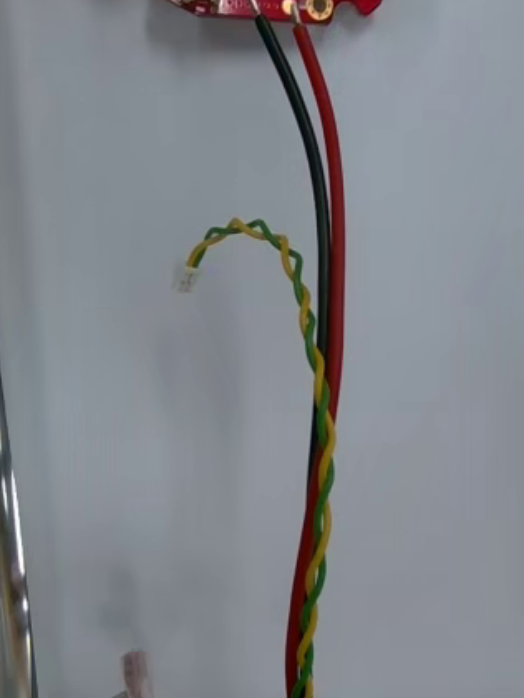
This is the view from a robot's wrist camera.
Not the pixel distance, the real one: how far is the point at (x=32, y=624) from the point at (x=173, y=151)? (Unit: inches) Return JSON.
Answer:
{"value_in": 5.0}
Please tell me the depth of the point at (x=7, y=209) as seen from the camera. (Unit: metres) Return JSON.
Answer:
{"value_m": 0.161}
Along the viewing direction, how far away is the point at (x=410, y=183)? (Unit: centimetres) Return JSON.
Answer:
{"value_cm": 16.3}
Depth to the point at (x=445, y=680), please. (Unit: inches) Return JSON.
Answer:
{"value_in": 7.0}
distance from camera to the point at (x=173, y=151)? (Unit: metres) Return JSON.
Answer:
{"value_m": 0.161}
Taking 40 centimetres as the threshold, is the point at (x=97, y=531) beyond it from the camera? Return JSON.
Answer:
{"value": false}
